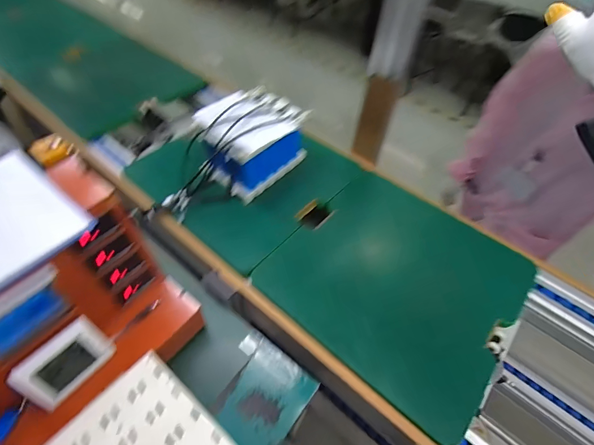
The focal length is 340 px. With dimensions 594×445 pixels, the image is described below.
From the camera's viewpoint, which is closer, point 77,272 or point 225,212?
point 77,272

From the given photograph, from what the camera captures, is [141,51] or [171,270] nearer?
[171,270]

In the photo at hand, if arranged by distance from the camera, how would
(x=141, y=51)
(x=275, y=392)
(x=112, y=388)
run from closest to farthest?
(x=112, y=388) < (x=275, y=392) < (x=141, y=51)

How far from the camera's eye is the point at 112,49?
147.0 cm

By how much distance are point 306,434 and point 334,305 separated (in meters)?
0.73

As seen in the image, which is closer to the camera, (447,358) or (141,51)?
(447,358)

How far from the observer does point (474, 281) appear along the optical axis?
0.82 meters

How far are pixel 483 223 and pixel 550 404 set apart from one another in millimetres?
558

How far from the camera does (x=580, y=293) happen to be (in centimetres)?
78.6

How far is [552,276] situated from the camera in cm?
81.7

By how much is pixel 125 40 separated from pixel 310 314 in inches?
55.59

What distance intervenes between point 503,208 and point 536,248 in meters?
0.14

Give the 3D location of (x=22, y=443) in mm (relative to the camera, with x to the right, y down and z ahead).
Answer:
(-412, 332, 513)

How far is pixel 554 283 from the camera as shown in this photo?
81.7cm

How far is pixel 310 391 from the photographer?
660 millimetres

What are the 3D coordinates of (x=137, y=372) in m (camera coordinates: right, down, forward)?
(-0.235, 0.222, 0.504)

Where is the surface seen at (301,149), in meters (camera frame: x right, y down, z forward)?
(0.014, -0.208, 0.974)

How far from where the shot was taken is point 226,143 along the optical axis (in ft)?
2.58

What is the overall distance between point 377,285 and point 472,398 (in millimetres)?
313

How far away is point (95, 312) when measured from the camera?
0.57 metres

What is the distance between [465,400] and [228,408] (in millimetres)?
502

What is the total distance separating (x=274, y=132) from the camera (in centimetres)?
83.8

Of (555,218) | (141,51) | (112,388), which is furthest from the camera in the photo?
(141,51)
